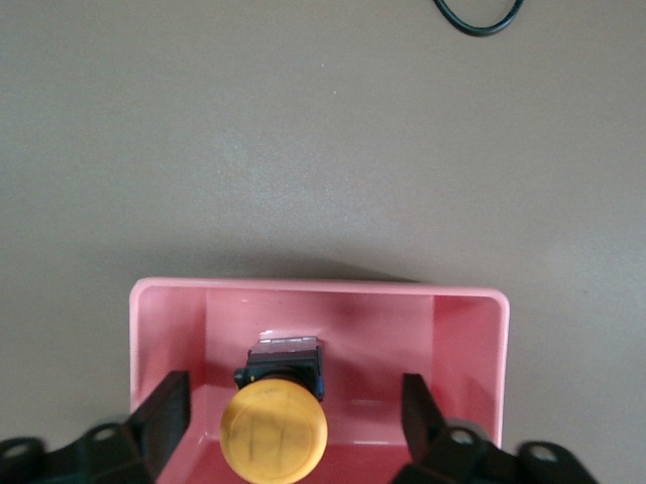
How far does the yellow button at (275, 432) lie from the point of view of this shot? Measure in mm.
138 mm or so.
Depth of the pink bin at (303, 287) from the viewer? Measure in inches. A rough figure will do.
The pink bin at (303, 287) sits about 6 in away.
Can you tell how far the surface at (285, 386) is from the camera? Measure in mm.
Roughly 144 mm.
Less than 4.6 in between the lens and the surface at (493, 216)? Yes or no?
no
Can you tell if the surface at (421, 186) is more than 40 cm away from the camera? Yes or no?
no
